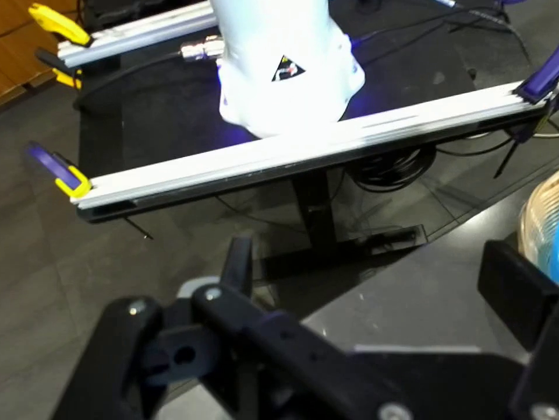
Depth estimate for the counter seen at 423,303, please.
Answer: around 0.354 m
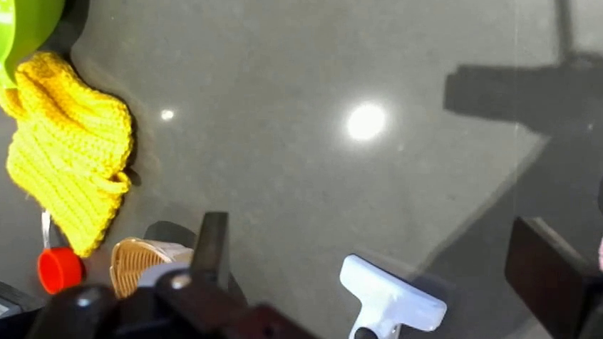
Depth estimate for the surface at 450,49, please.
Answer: around 0.344 m
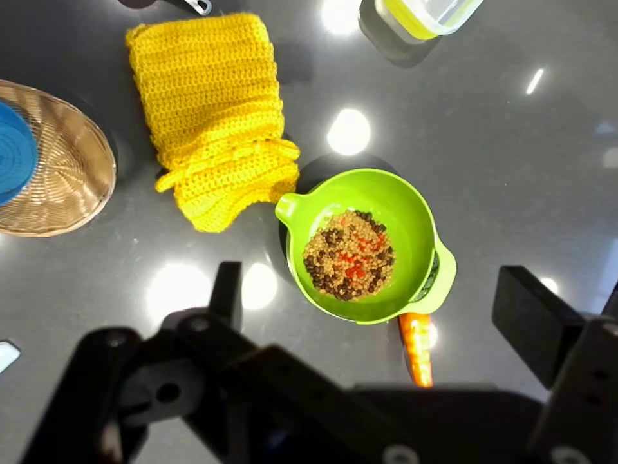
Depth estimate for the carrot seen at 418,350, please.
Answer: around 0.669 m
